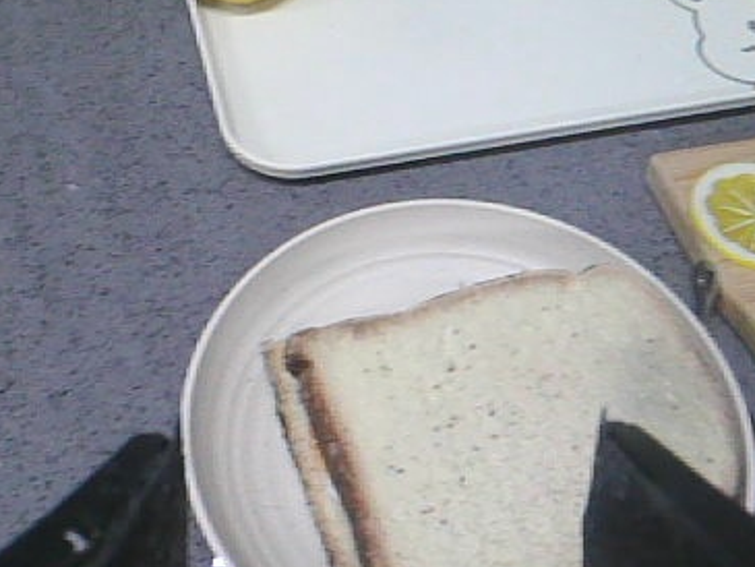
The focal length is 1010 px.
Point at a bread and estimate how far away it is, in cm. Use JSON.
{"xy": [447, 414], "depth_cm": 32.9}
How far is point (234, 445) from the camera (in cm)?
36.5
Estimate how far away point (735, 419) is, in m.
0.359
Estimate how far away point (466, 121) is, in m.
0.480
